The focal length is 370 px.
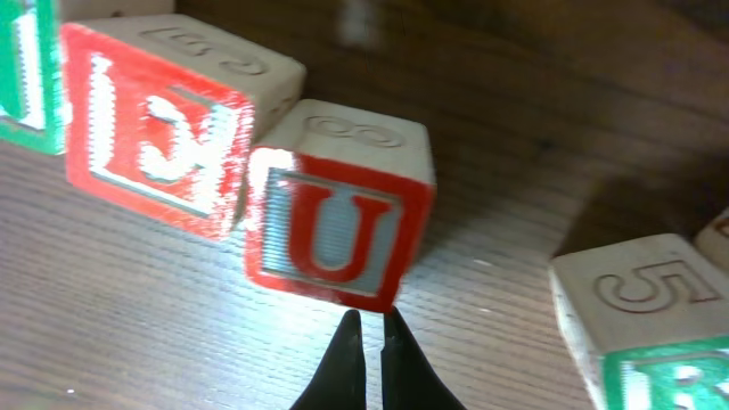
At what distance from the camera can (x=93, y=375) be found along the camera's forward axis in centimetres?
14.9

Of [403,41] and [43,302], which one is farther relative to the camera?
[43,302]

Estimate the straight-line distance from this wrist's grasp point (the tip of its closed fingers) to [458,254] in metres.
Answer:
0.034

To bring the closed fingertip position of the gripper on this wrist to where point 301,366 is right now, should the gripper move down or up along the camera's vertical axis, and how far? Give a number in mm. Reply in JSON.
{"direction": "down", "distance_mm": 23}

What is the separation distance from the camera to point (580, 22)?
7.1cm

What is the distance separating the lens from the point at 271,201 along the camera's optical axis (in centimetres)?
6.2

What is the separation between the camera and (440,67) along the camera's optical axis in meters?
0.078

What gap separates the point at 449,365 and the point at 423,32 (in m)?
0.101

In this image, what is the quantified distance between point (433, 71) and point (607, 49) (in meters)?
0.034

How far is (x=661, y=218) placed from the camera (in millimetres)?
88

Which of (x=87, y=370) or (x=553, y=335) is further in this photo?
(x=87, y=370)

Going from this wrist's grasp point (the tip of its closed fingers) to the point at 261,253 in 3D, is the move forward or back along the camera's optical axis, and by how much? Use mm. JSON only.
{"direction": "back", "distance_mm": 28}

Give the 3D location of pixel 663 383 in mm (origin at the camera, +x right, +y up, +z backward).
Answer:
(60, -36, -73)

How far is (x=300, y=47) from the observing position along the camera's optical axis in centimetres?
7.9

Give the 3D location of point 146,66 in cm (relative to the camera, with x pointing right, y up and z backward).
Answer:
(-3.2, 2.0, -5.4)

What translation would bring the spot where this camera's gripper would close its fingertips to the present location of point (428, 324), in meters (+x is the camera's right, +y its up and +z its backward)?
(0.021, -0.002, -0.019)

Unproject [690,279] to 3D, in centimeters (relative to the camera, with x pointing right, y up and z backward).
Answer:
(7.0, -1.6, -7.8)

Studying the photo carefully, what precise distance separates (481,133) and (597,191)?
32 millimetres

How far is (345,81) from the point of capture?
81mm

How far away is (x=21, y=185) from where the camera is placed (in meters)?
0.106

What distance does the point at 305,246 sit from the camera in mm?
65

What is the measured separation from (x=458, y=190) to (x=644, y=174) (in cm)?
4.2

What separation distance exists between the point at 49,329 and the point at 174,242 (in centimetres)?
7.7

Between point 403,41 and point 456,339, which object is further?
point 456,339

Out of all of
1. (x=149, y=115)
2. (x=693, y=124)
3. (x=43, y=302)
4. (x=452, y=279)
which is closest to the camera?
(x=149, y=115)

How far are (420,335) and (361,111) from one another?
0.073 meters

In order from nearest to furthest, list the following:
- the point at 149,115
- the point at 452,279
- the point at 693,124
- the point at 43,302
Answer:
the point at 149,115 → the point at 693,124 → the point at 452,279 → the point at 43,302
